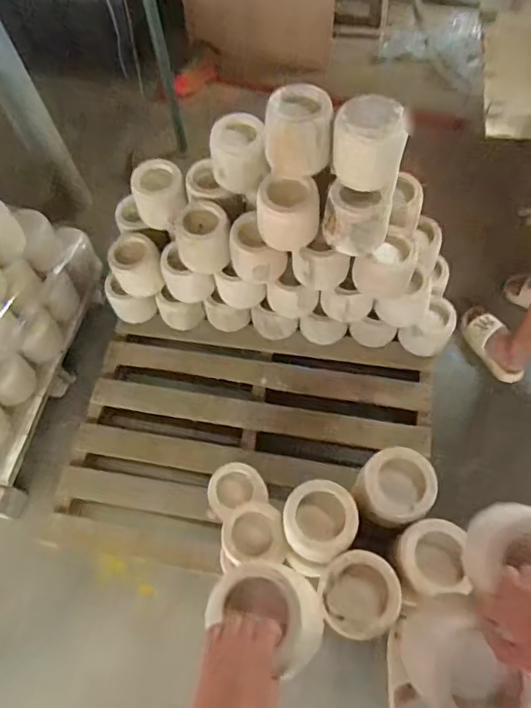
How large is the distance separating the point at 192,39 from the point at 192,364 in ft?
4.219

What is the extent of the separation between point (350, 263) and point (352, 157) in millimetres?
270

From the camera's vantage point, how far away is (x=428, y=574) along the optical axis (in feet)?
2.677

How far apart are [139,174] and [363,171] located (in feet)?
1.792

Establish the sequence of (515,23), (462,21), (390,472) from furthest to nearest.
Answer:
(462,21) → (515,23) → (390,472)

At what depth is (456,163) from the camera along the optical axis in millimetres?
1858

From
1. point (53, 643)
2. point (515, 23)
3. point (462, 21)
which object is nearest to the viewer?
point (53, 643)

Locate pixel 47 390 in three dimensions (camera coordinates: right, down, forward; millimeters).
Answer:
(-589, 99, 1371)

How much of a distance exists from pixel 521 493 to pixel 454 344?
18.34 inches

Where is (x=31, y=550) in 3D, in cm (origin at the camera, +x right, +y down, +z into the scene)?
(-59.4, 49.8, 129.0)

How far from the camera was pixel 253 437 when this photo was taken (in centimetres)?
135.0

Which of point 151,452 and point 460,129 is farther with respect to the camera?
point 460,129

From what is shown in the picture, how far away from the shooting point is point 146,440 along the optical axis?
135.9 centimetres

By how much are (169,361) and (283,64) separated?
1201 millimetres

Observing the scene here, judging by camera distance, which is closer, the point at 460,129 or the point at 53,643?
the point at 53,643

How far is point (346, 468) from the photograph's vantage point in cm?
132.4

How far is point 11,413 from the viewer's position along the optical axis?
1309mm

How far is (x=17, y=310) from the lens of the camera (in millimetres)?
1285

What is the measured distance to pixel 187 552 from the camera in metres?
1.203

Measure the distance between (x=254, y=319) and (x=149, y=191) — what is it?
1.355 feet

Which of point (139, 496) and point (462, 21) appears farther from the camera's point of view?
point (462, 21)

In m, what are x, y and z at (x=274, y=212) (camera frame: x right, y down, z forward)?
(0.019, -0.294, 1.056)

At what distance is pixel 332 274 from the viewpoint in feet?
3.863
